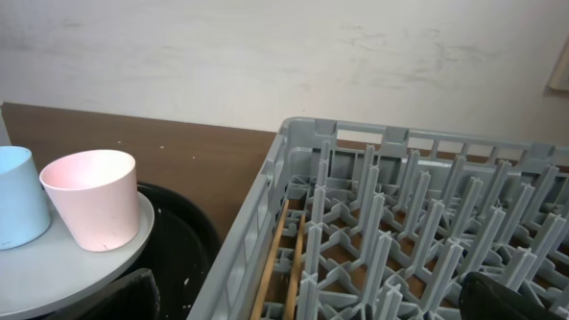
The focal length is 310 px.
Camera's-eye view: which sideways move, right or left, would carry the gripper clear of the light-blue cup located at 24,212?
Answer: Right.
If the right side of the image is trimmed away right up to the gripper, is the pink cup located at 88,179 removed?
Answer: No.
